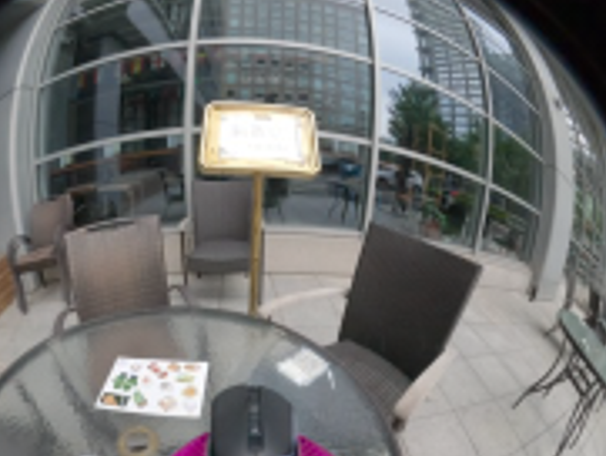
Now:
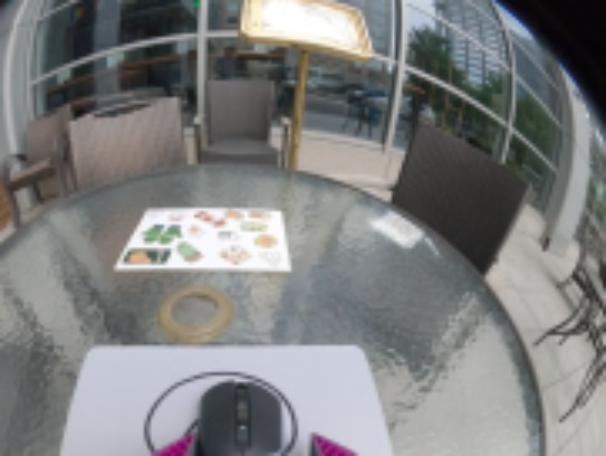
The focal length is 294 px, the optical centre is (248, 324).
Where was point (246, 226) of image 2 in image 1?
[180, 377]
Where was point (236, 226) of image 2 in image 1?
[173, 377]
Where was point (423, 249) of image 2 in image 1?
[321, 384]
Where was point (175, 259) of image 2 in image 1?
[131, 404]
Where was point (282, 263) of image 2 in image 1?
[196, 410]
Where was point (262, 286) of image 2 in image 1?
[180, 428]
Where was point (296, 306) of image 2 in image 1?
hidden
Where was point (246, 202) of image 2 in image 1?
[186, 353]
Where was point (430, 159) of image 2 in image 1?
[379, 262]
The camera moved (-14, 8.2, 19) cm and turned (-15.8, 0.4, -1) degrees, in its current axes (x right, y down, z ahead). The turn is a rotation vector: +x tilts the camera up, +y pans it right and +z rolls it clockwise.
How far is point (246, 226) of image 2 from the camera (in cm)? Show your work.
In image 1: (180, 377)
Lens distortion: small
With the camera's turn undone = (180, 377) rotated by (15.8, -0.4, 1) degrees = (178, 294)
Disparity in x = 178 − 246 = -68 px
Pixels from centre = 178 − 248 = -70 px
Depth = (focal length × move right − pixels from centre × move ahead) ÷ disparity = (294 × (-14) − (-70) × 19) ÷ (-68) = (-4116 − (-1330)) ÷ (-68) = -2786 ÷ (-68) = 41.0 cm
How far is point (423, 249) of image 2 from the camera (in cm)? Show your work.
In image 1: (321, 384)
Lens distortion: too large to triangulate
Depth by eye ≈ 39.8 cm
